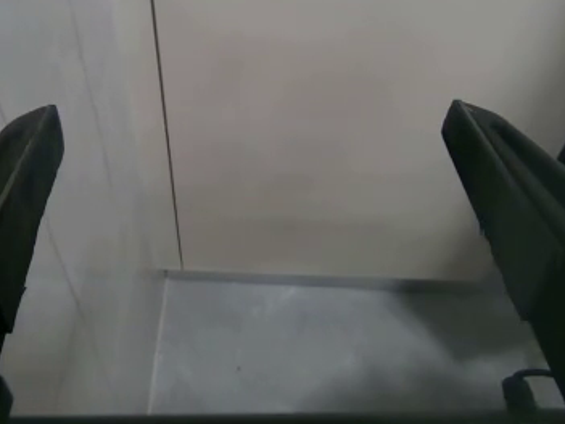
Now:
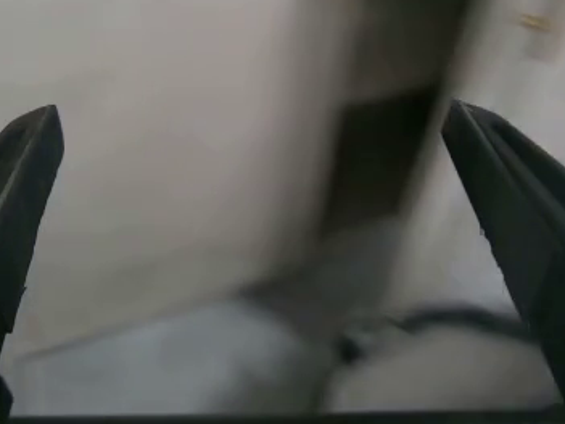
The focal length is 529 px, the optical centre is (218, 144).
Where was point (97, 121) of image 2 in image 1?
[310, 46]
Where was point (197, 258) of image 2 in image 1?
[363, 232]
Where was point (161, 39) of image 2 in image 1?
out of view
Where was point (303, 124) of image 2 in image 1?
[541, 112]
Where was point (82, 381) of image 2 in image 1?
[209, 319]
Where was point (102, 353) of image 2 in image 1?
[234, 300]
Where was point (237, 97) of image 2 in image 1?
[474, 57]
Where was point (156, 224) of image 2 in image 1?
[334, 181]
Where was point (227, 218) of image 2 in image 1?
[412, 197]
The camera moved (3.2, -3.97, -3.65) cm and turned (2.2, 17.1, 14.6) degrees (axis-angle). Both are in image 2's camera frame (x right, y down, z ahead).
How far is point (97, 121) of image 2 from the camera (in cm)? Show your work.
Same point in image 1: (310, 46)
Lens distortion: small
Without the rotation = (310, 46) rotated by (-2.2, -17.1, -14.6) degrees = (127, 67)
Shift in y = 67 - 121 = -54 px
Pixels from centre = 67 - 144 = -77 px
Depth = (focal length · move down - pixels from centre · move ahead) / shift = (529 · (-3.97) - (-77) · (-3.65)) / (-54) = (-2100.13 - 281.05) / (-54) = -2381.18 / (-54) = 44.1 cm
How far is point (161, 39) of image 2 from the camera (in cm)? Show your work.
Same point in image 1: out of view, so can't triangulate
Depth ≈ 40.7 cm
